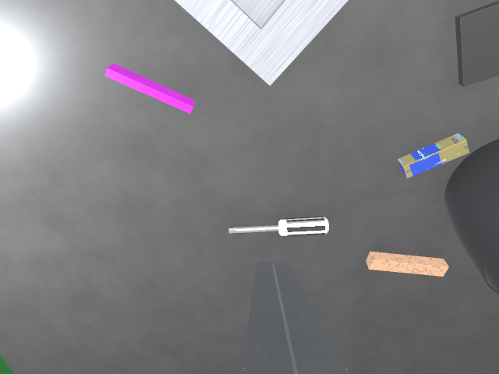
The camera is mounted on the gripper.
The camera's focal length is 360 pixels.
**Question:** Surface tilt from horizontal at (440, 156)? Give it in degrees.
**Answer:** 1°.

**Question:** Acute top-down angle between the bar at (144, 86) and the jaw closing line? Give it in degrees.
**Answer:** 24°.

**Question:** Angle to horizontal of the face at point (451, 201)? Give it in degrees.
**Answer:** 79°.

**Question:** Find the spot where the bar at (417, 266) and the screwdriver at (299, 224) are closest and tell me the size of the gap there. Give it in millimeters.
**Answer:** 82 mm.

